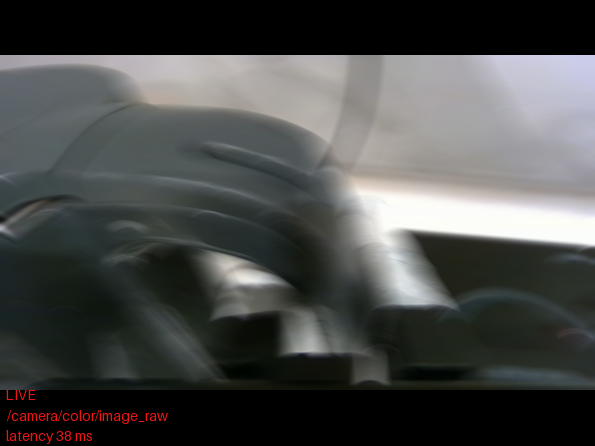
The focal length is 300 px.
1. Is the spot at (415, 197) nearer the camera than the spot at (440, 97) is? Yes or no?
no
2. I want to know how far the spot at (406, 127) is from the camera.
355 mm
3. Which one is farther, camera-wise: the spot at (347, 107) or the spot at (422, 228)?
the spot at (422, 228)
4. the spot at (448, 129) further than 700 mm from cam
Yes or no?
no
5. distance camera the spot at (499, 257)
409 mm
